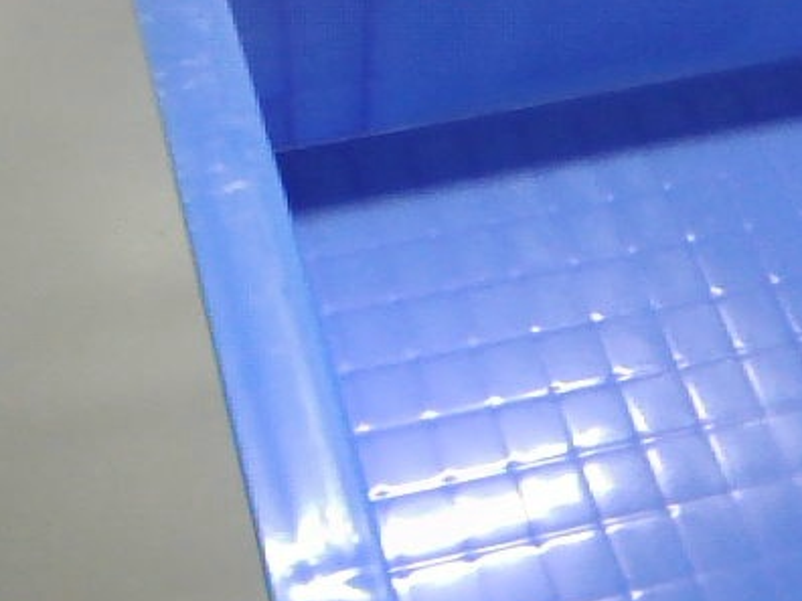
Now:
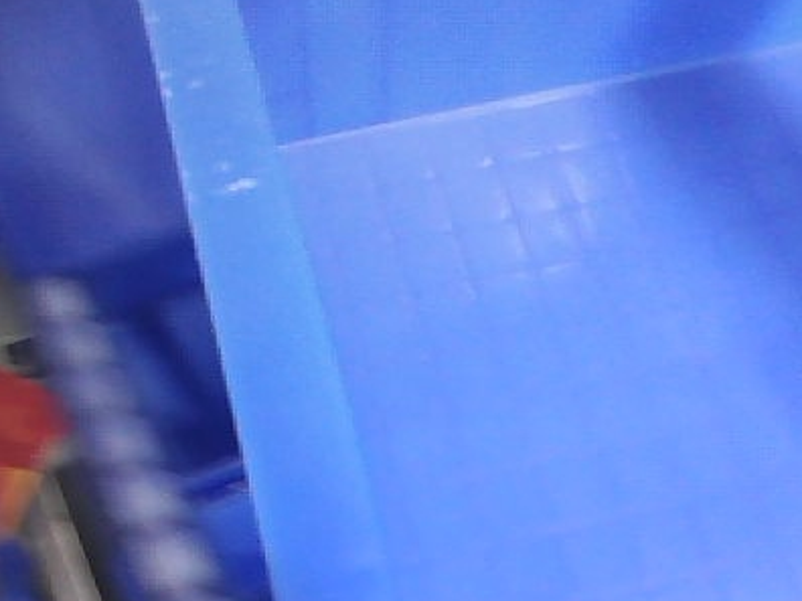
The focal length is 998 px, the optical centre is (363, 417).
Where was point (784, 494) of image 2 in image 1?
[499, 385]
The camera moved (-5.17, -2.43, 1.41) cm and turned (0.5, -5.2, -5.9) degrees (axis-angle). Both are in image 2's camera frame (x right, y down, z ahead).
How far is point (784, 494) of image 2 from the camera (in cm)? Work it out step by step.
Match in image 1: (499, 385)
Lens distortion: small
Without the rotation = (499, 385) rotated by (-0.5, 5.2, 5.9) degrees = (595, 412)
Shift in x = 595 - 784 = -189 px
Pixels from centre = 595 - 363 = 232 px
Depth = (focal length * move right - pixels from centre * move ahead) / shift = (998 * (-5.17) - 232 * 1.41) / (-189) = (-5159.66 - 327.12) / (-189) = -5486.78 / (-189) = 29.0 cm
